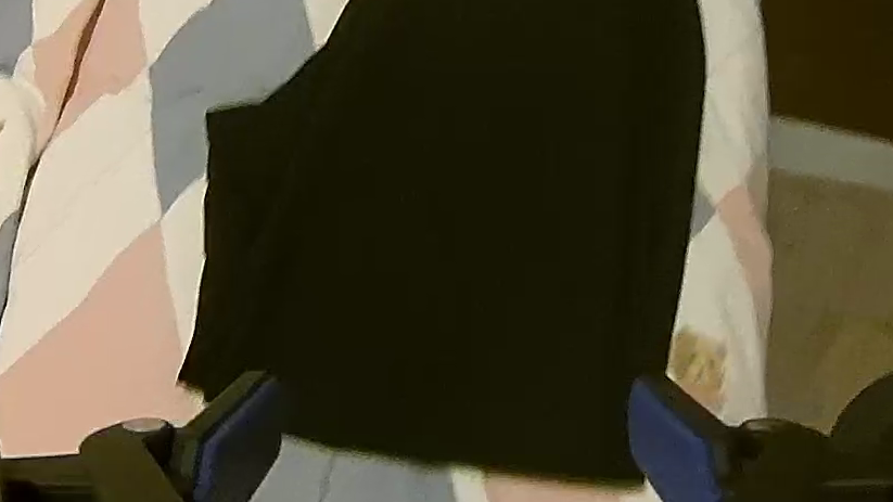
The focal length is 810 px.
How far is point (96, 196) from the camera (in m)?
0.461
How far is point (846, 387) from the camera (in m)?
0.978
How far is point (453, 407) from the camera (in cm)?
37.1
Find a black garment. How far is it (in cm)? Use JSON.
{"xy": [451, 221], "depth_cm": 42.2}
